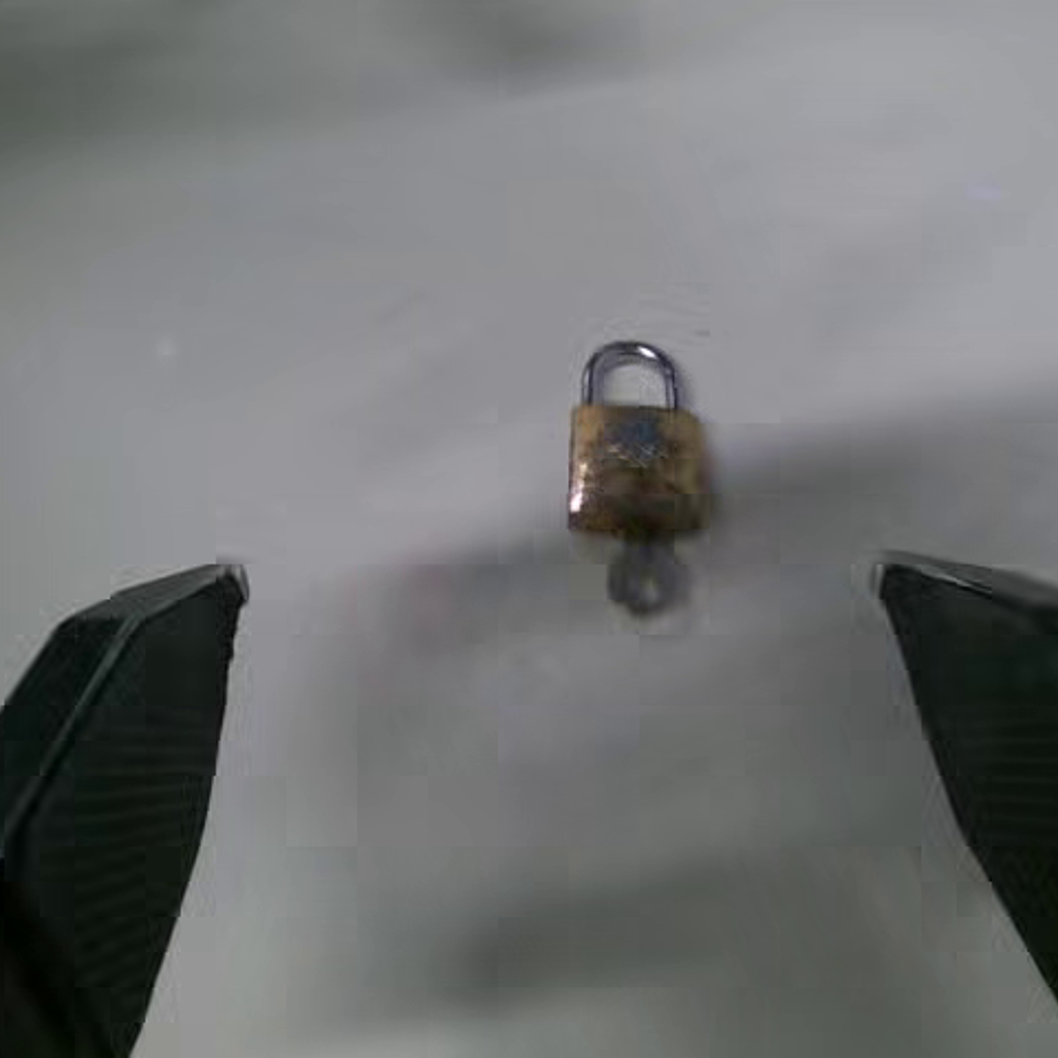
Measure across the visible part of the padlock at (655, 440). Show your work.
True size ≈ 2.4 cm
Edges: (571, 440), (702, 440)
Size in pixels = 702 − 571 = 131 px
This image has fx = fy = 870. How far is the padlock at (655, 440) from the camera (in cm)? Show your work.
Distance from the camera = focal length × true size / size in pixels = 870 × 2.4 / 131 = 15.9 cm
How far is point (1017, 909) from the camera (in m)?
0.076
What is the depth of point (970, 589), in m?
0.082
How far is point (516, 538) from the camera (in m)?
0.157
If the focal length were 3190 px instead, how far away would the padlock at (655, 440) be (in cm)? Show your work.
Distance from the camera = focal length × true size / size in pixels = 3190 × 2.4 / 131 = 58.4 cm
